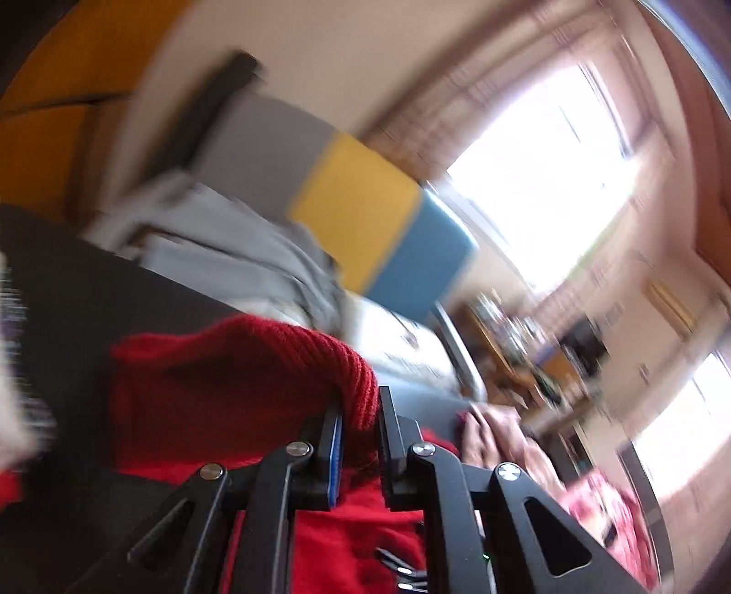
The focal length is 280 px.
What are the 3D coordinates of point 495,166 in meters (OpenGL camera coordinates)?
(0.691, 0.776, -1.169)

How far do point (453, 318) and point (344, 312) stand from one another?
0.961 m

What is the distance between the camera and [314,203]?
85.7cm

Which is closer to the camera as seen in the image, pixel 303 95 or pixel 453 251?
pixel 303 95

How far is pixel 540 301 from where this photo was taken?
1.555 m

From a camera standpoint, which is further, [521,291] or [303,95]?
[521,291]

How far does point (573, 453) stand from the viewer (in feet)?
6.635

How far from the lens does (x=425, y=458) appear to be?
7.2 centimetres

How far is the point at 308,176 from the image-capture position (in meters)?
0.812

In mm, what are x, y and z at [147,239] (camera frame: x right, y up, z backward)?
(-481, 180, -490)

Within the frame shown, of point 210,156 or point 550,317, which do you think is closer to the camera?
point 210,156

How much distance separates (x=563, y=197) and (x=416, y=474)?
6.417 ft

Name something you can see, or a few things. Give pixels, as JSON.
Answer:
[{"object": "red knitted sweater sleeve", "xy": [292, 360]}]

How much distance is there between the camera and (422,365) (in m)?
0.928

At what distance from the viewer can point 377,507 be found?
1.002 feet

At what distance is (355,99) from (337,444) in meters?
1.182

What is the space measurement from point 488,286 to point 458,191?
645mm

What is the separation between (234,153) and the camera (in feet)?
2.341
